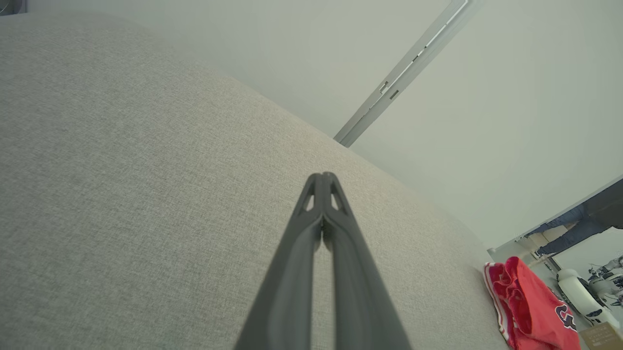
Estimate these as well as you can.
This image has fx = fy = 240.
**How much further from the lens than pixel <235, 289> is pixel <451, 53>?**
503 mm

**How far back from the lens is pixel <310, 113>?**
808 mm

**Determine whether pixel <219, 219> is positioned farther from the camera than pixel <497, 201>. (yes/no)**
No

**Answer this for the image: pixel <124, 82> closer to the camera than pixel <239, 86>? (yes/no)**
Yes

